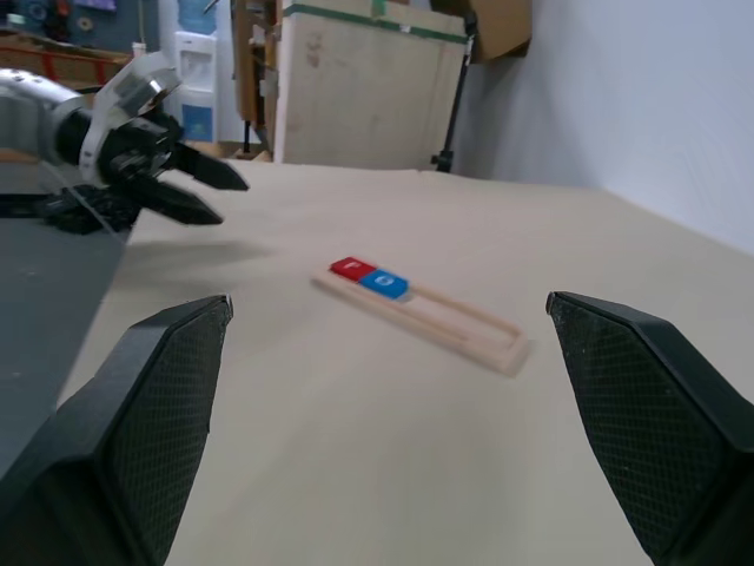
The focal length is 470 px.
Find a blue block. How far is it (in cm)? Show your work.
Location: (383, 282)
Edge pixels: (368, 275), (405, 292)
Size in pixels = sqrt((405 - 368)^2 + (292 - 275)^2) = 41 px
Real size ≈ 3.3 cm
Depth = focal length * real size / size in pixels = 470 * 3.3 / 41 = 37.8 cm
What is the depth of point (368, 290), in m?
0.364
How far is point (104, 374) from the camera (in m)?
0.066
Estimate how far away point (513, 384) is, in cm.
28.5
